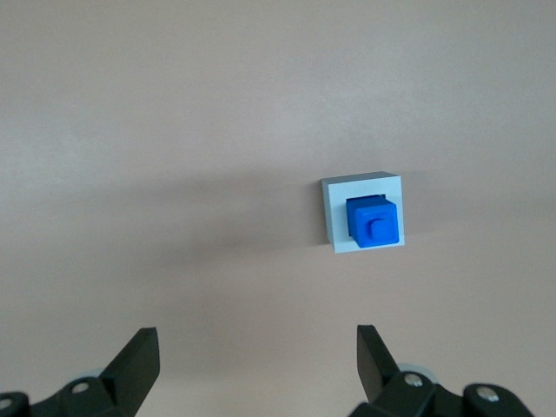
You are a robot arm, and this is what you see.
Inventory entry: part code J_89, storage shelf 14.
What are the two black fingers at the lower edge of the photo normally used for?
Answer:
Gripping and picking up objects
Estimate depth: pixel (49,23). No need to be exact.
Answer:
46 cm
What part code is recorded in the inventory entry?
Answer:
The part code recorded in the entry is J_89.
Please compare the blue block at (373,223) and pixel (287,321) and say which is nearer to the camera.
Answer:
the blue block at (373,223)
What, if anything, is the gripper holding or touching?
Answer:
The gripper is not holding or touching anything.
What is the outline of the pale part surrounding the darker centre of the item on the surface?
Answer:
The pale part has a square outline.
